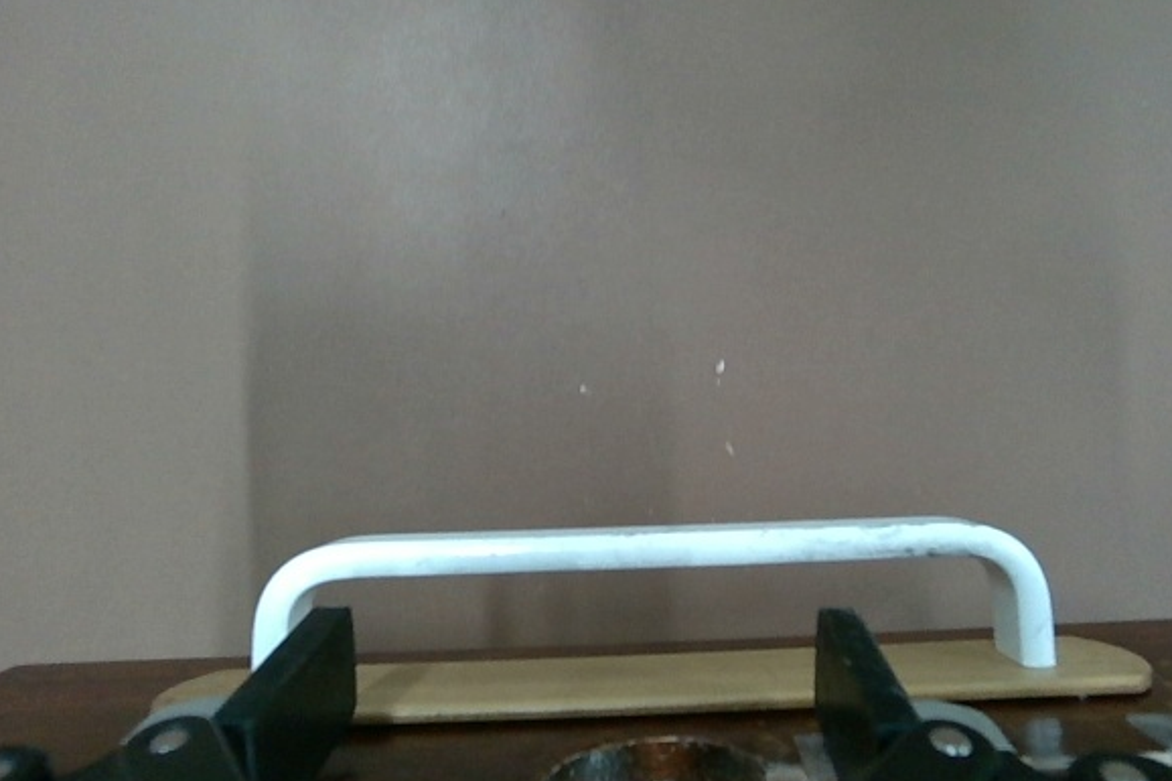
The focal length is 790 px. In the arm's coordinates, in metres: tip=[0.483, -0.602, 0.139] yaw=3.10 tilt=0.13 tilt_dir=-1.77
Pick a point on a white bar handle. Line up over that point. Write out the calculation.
White bar handle: pixel (647, 550)
Going straight down, the gripper lands at: (602, 528)
Gap right in the picture: about 0.014 m
Gap up in the picture: about 0.020 m, after correcting for the viewing angle (in raw pixels, the point is below the landing spot)
Picture right, in the arm's axes = (cos(yaw), sin(yaw)) = (cos(3.10), sin(3.10)) = (-0.999, 0.042)
Picture up, in the arm's axes = (-sin(yaw), cos(yaw)) = (-0.042, -0.999)
Move = gap right * picture right + gap up * picture up = 0.014 * (-0.999, 0.042) + 0.020 * (-0.042, -0.999) = (-0.015, -0.019) m
Goal = tip + move = (0.483, -0.602) + (-0.015, -0.019) = (0.468, -0.621) m
Distance to move = sqrt((-0.015)^2 + (-0.019)^2) = 0.024 m
Lined up already (within 0.02 m)? 0.024 >= 0.02, so no
